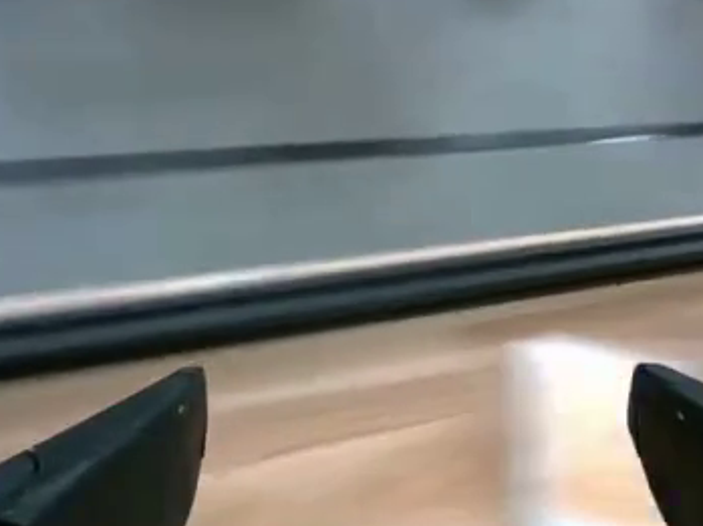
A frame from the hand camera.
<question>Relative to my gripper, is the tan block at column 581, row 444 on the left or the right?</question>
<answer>right</answer>
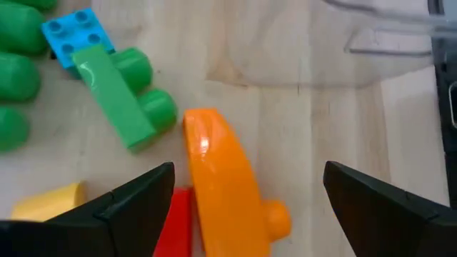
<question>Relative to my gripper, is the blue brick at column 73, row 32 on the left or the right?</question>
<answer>left</answer>
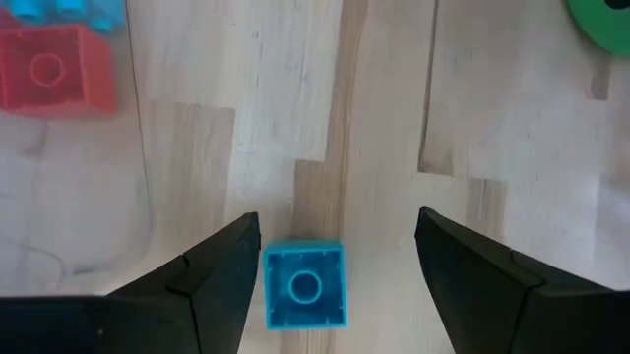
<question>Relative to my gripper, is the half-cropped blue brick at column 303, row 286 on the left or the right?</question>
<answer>left</answer>
